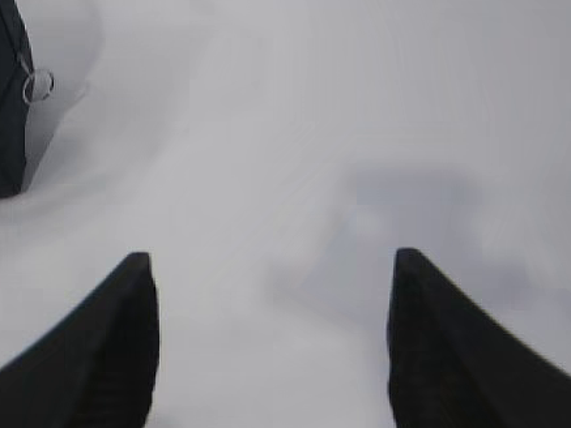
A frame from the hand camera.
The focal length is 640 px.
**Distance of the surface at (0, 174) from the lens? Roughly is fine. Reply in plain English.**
I'd estimate 462 mm.

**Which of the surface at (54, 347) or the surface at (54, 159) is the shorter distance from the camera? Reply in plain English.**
The surface at (54, 347), it seems.

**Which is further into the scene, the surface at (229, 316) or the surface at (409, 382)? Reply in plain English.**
the surface at (229, 316)

